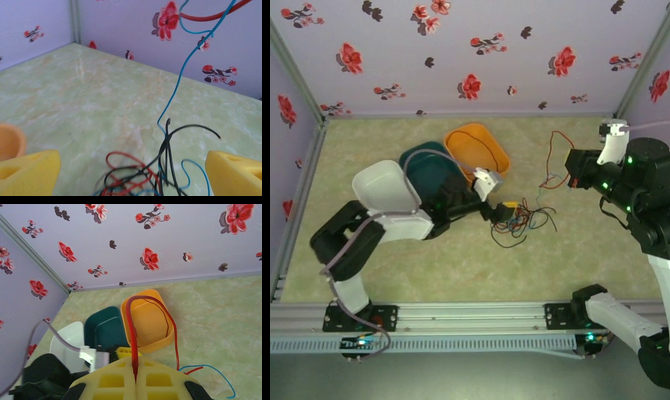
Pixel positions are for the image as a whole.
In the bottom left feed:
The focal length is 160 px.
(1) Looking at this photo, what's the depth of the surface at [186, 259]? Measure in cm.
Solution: 65 centimetres
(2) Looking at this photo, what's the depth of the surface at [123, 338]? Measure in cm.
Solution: 62 centimetres
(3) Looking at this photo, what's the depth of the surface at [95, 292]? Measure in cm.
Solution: 89 centimetres
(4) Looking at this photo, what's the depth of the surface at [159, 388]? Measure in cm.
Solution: 6 centimetres
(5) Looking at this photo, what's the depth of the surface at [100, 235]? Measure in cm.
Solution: 67 centimetres
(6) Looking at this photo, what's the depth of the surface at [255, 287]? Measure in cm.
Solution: 55 centimetres
